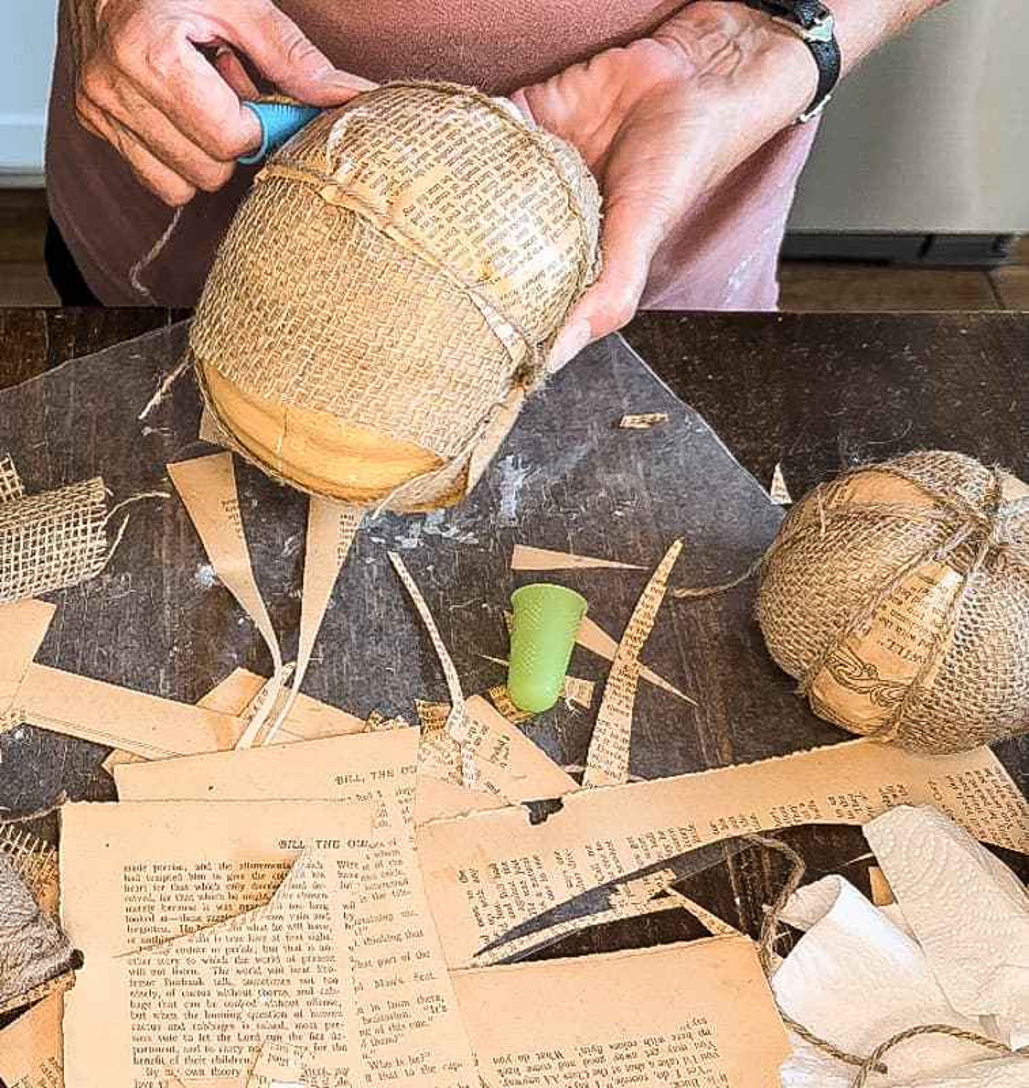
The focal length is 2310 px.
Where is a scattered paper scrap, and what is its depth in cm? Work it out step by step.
Pixel: (286, 773)
Endpoints: (117, 784), (413, 765)
Apparent size = √((413 − 117)² + (784 − 765)²) = 297 px
Actual size ≈ 11.0 cm
Distance from the camera = focal length × actual size ÷ apparent size = 2310 × 11.0 ÷ 297 = 85.6 cm
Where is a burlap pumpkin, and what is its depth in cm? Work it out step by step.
Pixel: (394, 291)
Endpoints: (272, 471), (517, 120)
Apparent size = √((517 − 272)² + (471 − 120)²) = 428 px
Actual size ≈ 15.0 cm
Distance from the camera = focal length × actual size ÷ apparent size = 2310 × 15.0 ÷ 428 = 81.0 cm
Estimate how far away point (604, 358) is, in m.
1.004
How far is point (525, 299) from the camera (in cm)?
81.8
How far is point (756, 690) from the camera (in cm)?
90.0
